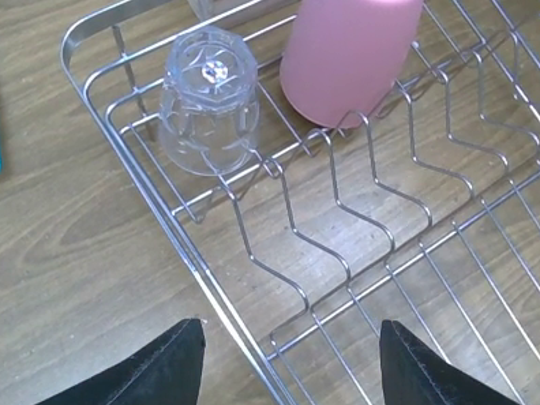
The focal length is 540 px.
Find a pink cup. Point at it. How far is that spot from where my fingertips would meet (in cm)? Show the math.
Where the fingertips would meet: pixel (290, 333), depth ~ 14.9 cm
Pink cup: pixel (356, 23), depth ~ 28.0 cm
Forward = object depth - fingertip depth = 28.0 - 14.9 = 13.1 cm
Right of the fingertips ~ 2.9 cm
Down from the fingertips ~ -14.6 cm
Straight-line distance = sqrt(forward**2 + right**2 + down**2) = sqrt(13.1**2 + 2.9**2 + (-14.6)**2) = 19.8 cm
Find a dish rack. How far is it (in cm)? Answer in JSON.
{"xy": [532, 205], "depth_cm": 42.1}
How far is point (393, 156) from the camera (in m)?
0.404
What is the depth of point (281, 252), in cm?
37.0
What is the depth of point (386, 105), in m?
0.411
